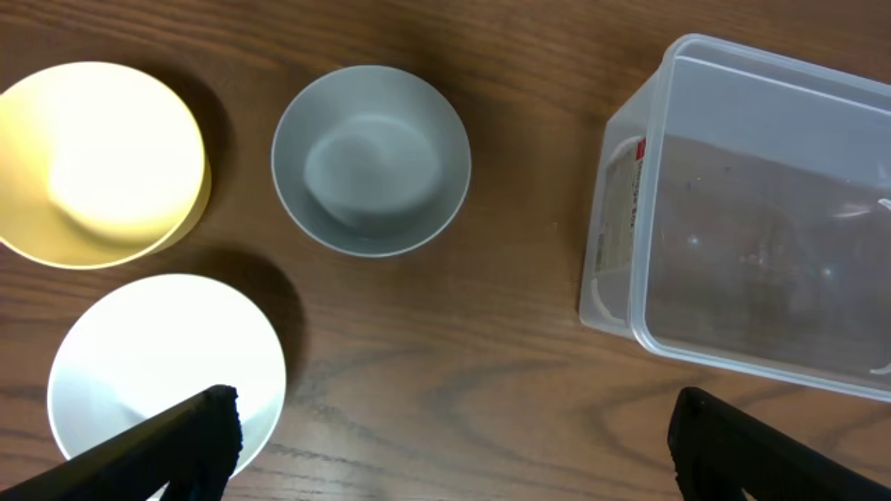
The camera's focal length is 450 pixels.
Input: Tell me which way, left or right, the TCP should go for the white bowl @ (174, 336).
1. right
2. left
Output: 2.
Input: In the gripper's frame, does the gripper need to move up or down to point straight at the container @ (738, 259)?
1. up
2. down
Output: 2.
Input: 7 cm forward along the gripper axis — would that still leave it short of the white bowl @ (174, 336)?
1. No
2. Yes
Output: 2.
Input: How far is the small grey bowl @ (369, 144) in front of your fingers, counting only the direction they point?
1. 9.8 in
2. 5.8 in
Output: 1.
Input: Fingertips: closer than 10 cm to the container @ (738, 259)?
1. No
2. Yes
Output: 1.
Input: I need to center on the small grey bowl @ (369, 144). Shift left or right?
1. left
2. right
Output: 1.
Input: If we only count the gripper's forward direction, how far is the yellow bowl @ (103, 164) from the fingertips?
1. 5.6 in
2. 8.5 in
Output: 2.
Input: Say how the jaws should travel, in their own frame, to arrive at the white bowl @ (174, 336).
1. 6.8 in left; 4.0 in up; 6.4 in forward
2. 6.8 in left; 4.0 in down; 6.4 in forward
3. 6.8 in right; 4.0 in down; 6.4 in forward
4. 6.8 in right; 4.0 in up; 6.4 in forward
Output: 2.
